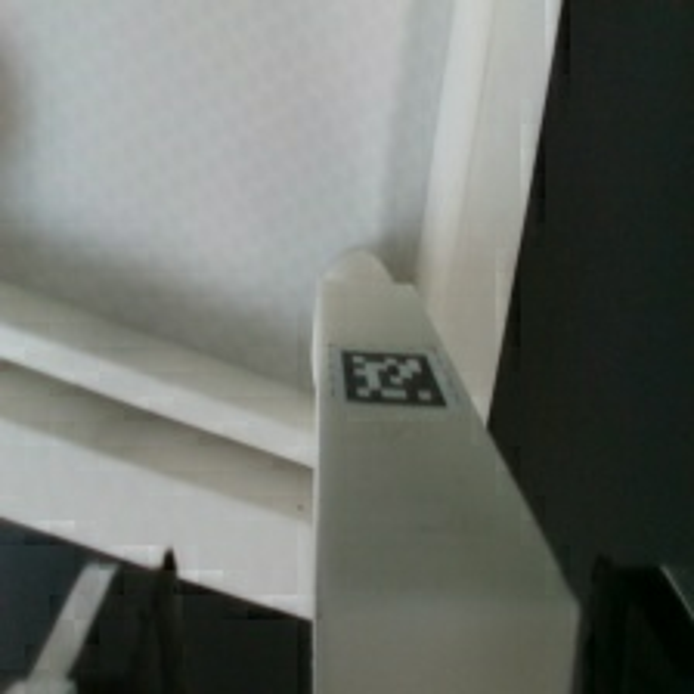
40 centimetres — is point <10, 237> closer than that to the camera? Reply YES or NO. YES
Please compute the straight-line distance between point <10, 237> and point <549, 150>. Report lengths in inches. 7.9 inches
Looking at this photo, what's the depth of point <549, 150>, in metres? 0.186 metres
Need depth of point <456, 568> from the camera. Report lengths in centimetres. 6.4 centimetres
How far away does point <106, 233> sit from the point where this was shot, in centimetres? 17.9 centimetres
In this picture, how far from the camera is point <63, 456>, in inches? 6.3 inches
